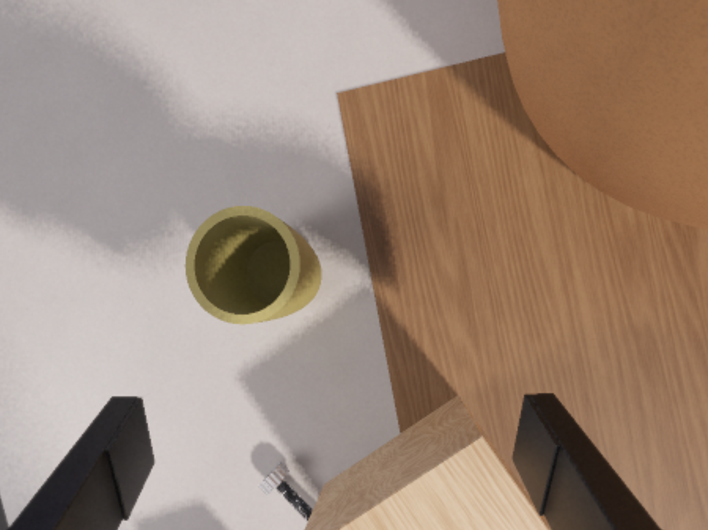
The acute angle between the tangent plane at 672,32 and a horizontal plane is 89 degrees.
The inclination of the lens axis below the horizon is 83 degrees.
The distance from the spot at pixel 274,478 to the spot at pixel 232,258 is 0.098 m.
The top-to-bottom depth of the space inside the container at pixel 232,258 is 0.051 m.
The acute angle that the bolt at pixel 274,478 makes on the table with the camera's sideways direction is 44 degrees.
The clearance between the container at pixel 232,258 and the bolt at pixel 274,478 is 0.067 m.
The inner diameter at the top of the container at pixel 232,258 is 0.035 m.
